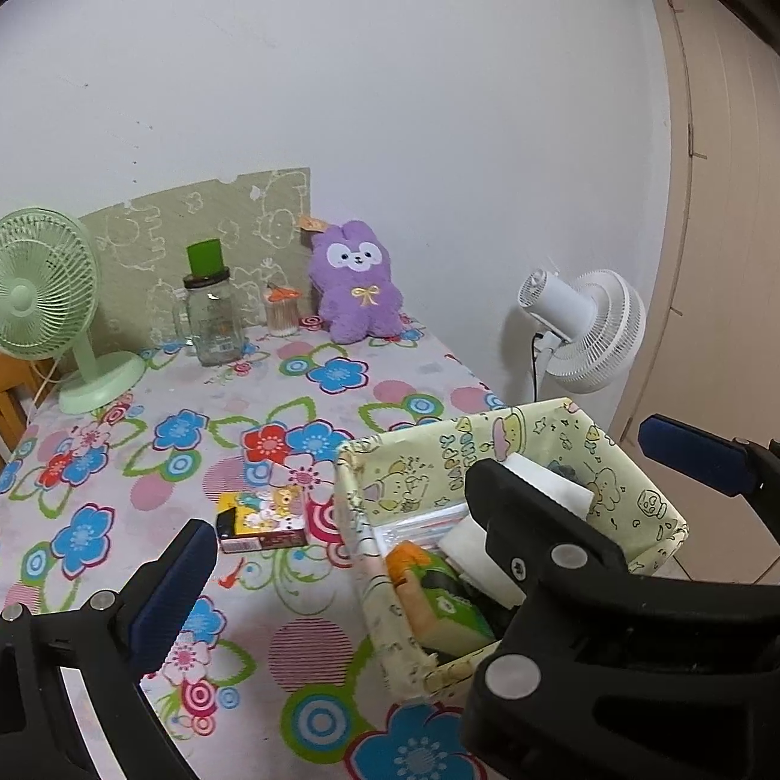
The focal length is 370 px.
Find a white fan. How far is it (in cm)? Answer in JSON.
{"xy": [581, 330], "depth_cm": 64.6}
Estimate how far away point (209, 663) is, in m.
0.199
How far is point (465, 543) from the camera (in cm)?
21.8
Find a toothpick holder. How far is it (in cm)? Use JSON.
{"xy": [281, 309], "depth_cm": 57.2}
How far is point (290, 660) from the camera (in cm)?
20.7
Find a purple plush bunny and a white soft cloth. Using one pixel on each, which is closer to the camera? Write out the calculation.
Purple plush bunny: pixel (359, 282), depth ~ 54.3 cm
White soft cloth: pixel (557, 480), depth ~ 21.4 cm
Comparison: 21.4 < 54.3
Answer: white soft cloth
